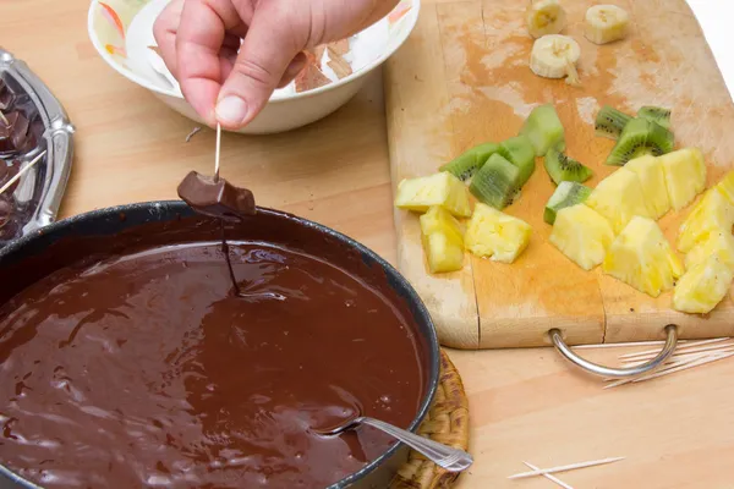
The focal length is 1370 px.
Query: Does the kiwi slice at 641,142 measure less than 50 mm from side to side?
A) Yes
B) No
Result: A) Yes
Query: From this photo, how wide is the pineapple chunk at 642,258?
A) 77 mm
B) 38 mm
Result: B) 38 mm
Query: Give the true size of the kiwi slice at 641,142 along its longest axis.
A) 97 mm
B) 47 mm
C) 421 mm
D) 202 mm
Result: B) 47 mm
Query: I'd like to know which is nearer the camera: the metal spoon or the pineapple chunk at 642,258.
A) the pineapple chunk
B) the metal spoon
Result: B) the metal spoon
Query: I'd like to know which is nearer the camera: the kiwi slice at 641,142 or the scattered toothpick at 564,467.
A) the kiwi slice
B) the scattered toothpick
Result: B) the scattered toothpick
